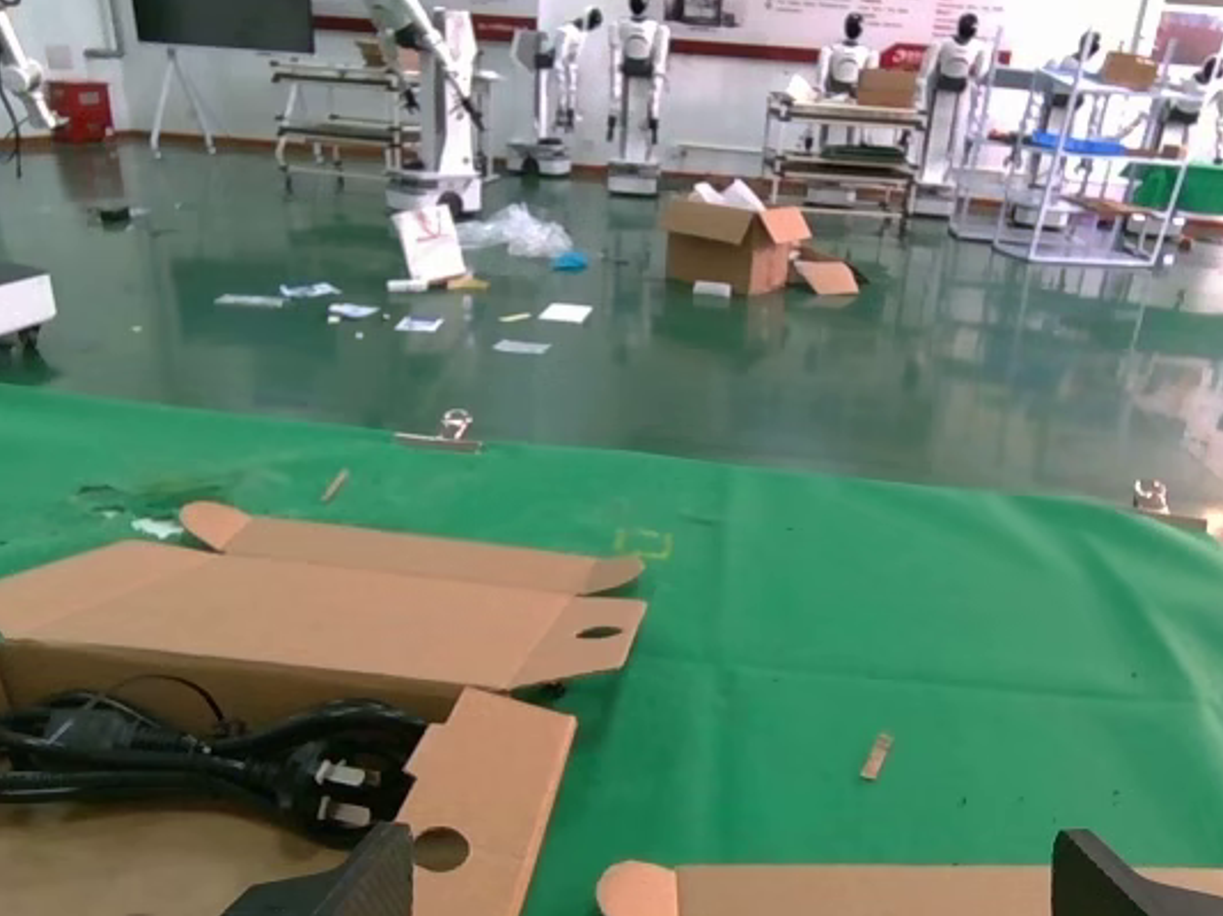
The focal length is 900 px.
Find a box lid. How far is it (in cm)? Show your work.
Pixel: (285, 595)
Edges: (43, 566), (636, 629)
Apparent size = √((636 − 43)² + (629 − 566)²) = 596 px
Actual size ≈ 32.1 cm
Distance = focal length × actual size ÷ apparent size = 900 × 32.1 ÷ 596 = 48.5 cm
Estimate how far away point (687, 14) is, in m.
5.542
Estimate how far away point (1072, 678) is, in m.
0.518
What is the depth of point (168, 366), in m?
2.915
